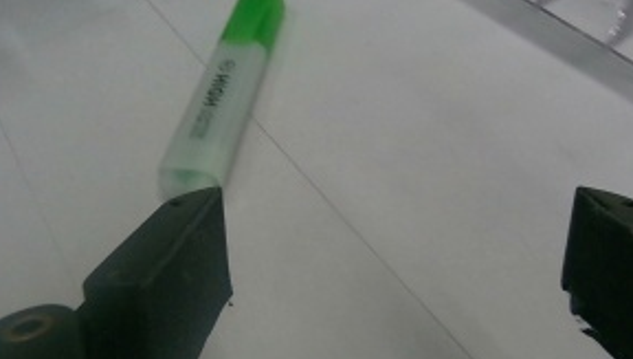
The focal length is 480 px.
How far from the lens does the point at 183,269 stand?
78 mm

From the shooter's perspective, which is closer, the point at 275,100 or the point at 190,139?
the point at 190,139

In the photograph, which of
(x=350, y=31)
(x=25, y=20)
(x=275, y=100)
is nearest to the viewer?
(x=275, y=100)

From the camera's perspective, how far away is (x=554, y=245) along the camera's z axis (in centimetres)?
16.6

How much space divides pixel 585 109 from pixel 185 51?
193mm

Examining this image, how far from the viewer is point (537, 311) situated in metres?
0.153

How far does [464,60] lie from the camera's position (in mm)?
223

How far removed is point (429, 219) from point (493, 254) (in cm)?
2.6

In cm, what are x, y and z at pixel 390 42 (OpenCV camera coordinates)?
(3.7, -6.7, 23.6)

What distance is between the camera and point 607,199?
0.085 m

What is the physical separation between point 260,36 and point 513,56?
12.0cm

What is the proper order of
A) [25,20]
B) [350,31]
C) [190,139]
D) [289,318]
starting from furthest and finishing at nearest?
[25,20]
[350,31]
[190,139]
[289,318]

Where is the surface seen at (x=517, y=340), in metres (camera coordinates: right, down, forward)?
(0.065, 0.052, 0.149)

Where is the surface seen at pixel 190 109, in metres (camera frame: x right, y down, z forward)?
(-0.052, -0.029, 0.203)

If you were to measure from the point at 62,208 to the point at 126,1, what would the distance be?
0.449 ft

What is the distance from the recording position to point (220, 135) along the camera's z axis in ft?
0.636

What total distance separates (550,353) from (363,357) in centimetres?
6.0

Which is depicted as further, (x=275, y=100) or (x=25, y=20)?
(x=25, y=20)

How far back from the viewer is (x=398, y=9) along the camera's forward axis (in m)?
0.249

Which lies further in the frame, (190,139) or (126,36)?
(126,36)

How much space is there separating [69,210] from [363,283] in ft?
0.404

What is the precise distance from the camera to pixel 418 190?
185mm

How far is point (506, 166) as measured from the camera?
0.612 ft
